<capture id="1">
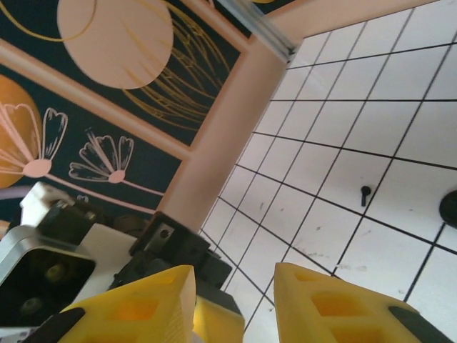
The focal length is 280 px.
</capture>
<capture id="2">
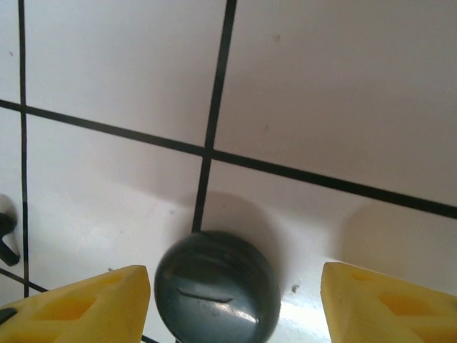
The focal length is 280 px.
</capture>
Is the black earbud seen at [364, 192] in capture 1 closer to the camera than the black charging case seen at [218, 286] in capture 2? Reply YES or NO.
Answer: NO.
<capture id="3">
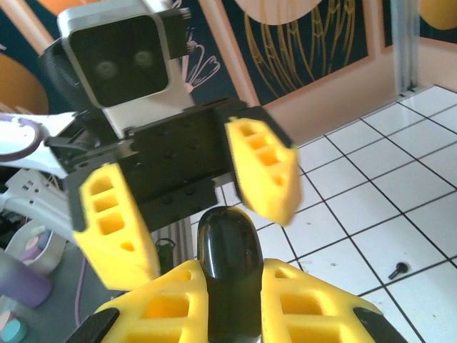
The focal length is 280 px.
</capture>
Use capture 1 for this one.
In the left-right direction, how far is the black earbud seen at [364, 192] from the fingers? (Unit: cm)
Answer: Right by 20.7 cm.
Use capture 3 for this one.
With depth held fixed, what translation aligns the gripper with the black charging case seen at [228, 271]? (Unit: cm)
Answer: Left by 0.2 cm and up by 1.2 cm.
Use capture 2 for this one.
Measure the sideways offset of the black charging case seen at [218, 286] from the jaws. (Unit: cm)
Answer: Left by 0.6 cm.
